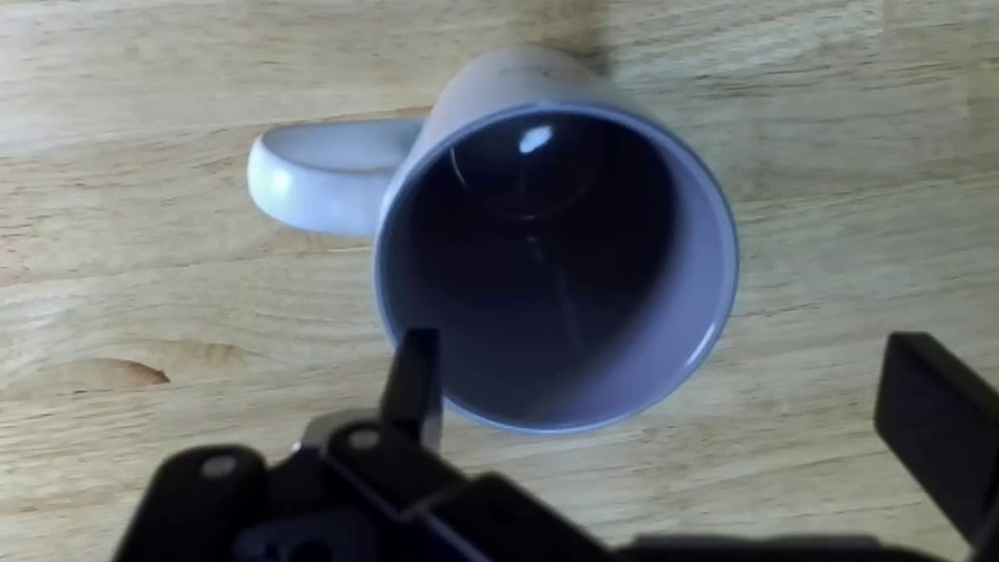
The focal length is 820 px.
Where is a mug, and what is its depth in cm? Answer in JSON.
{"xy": [539, 209], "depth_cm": 31.0}
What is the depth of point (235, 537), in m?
0.10
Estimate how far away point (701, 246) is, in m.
0.20
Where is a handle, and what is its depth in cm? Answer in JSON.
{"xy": [321, 164], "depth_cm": 20.7}
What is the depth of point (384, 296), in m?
0.19
